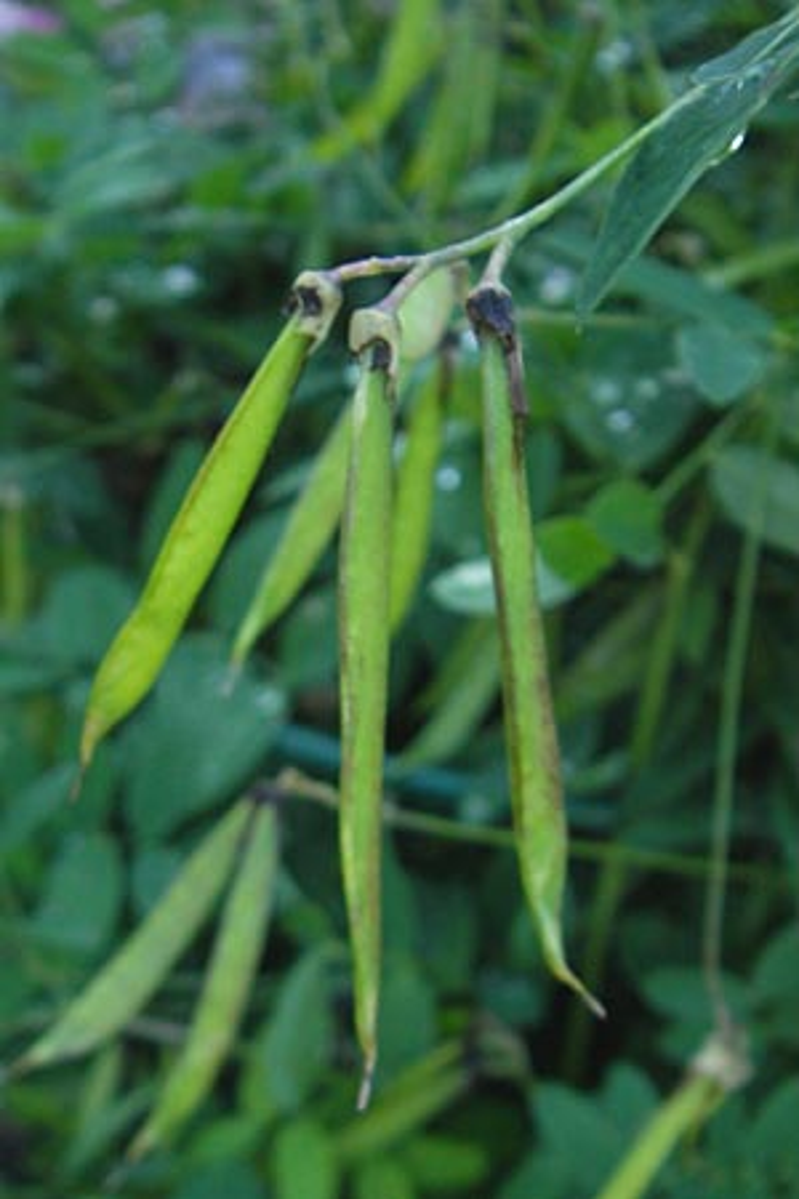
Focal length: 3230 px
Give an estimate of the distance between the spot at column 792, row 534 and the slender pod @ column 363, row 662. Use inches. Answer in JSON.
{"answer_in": 5}
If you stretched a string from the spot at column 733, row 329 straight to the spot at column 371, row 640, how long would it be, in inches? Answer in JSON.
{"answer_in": 4}
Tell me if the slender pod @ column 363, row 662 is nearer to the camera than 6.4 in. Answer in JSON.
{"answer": false}
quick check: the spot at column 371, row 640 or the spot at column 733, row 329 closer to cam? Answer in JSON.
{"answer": "spot at column 371, row 640"}
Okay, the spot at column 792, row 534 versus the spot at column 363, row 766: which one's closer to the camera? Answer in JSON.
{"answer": "spot at column 363, row 766"}
